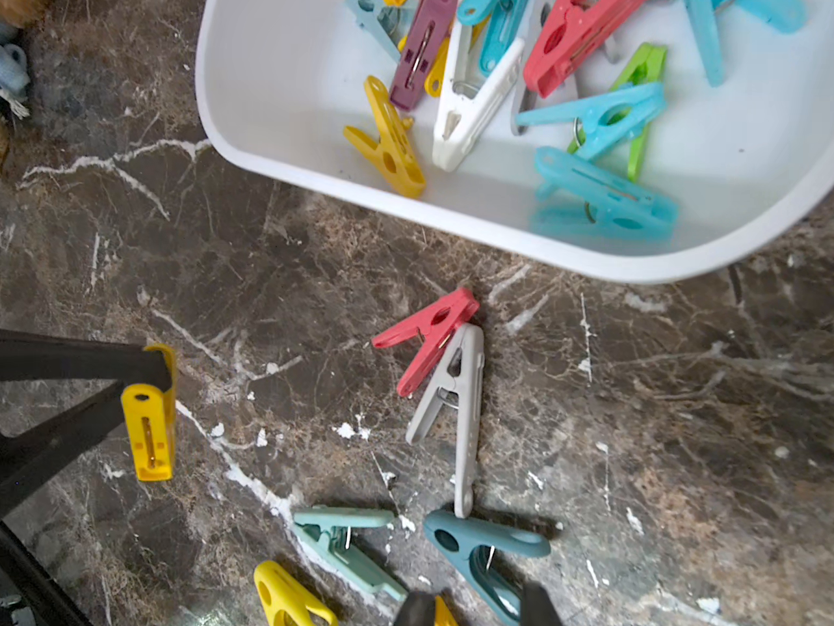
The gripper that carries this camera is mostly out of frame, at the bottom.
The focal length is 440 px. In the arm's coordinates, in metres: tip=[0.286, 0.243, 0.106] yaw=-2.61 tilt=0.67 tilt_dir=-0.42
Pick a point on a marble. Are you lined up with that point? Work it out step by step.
Marble: pixel (795, 440)
Going straight down, the gripper lands at: (574, 510)
Gap right in the picture ≈ 0.077 m
Gap up in the picture ≈ 0.030 m
Picture right, in the arm's axes = (cos(yaw), sin(yaw)) = (cos(-2.61), sin(-2.61)) = (-0.862, -0.507)
Picture up, in the arm's axes = (-sin(yaw), cos(yaw)) = (0.507, -0.862)
Move = gap right × picture right + gap up × picture up = 0.077 × (-0.862, -0.507) + 0.030 × (0.507, -0.862) = (-0.051, -0.065) m
New position = tip + move = (0.286, 0.243) + (-0.051, -0.065) = (0.235, 0.178) m
Distance to move = √((-0.051)² + (-0.065)²) = 0.083 m
Lined up (within 0.02 m)? 0.083 ≥ 0.02, so no
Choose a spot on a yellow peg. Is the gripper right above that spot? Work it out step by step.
Yellow peg: pixel (288, 600)
Going straight down, the gripper lands at: (574, 510)
Gap right in the picture ≈ -0.145 m
Gap up in the picture ≈ -0.056 m
Picture right, in the arm's axes = (cos(yaw), sin(yaw)) = (cos(-2.61), sin(-2.61)) = (-0.862, -0.507)
Picture up, in the arm's axes = (-sin(yaw), cos(yaw)) = (0.507, -0.862)
Move = gap right × picture right + gap up × picture up = -0.145 × (-0.862, -0.507) + (-0.056) × (0.507, -0.862) = (0.097, 0.122) m
New position = tip + move = (0.286, 0.243) + (0.097, 0.122) = (0.383, 0.365) m
Distance to move = √(0.097² + 0.122²) = 0.156 m
Lined up (within 0.02 m)? 0.156 ≥ 0.02, so no
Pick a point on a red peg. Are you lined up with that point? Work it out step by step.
Red peg: pixel (435, 324)
Going straight down, the gripper lands at: (574, 510)
Gap right in the picture ≈ -0.060 m
Gap up in the picture ≈ 0.075 m
Picture right, in the arm's axes = (cos(yaw), sin(yaw)) = (cos(-2.61), sin(-2.61)) = (-0.862, -0.507)
Picture up, in the arm's axes = (-sin(yaw), cos(yaw)) = (0.507, -0.862)
Move = gap right × picture right + gap up × picture up = -0.060 × (-0.862, -0.507) + 0.075 × (0.507, -0.862) = (0.090, -0.034) m
New position = tip + move = (0.286, 0.243) + (0.090, -0.034) = (0.376, 0.209) m
Distance to move = √(0.090² + (-0.034)²) = 0.096 m
Lined up (within 0.02 m)? 0.096 ≥ 0.02, so no
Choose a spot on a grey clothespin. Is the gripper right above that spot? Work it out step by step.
Grey clothespin: pixel (457, 375)
Going straight down, the gripper lands at: (574, 510)
Gap right in the picture ≈ -0.050 m
Gap up in the picture ≈ 0.053 m
Picture right, in the arm's axes = (cos(yaw), sin(yaw)) = (cos(-2.61), sin(-2.61)) = (-0.862, -0.507)
Picture up, in the arm's axes = (-sin(yaw), cos(yaw)) = (0.507, -0.862)
Move = gap right × picture right + gap up × picture up = -0.050 × (-0.862, -0.507) + 0.053 × (0.507, -0.862) = (0.070, -0.020) m
New position = tip + move = (0.286, 0.243) + (0.070, -0.020) = (0.356, 0.223) m
Distance to move = √(0.070² + (-0.020)²) = 0.073 m
Lined up (within 0.02 m)? 0.073 ≥ 0.02, so no
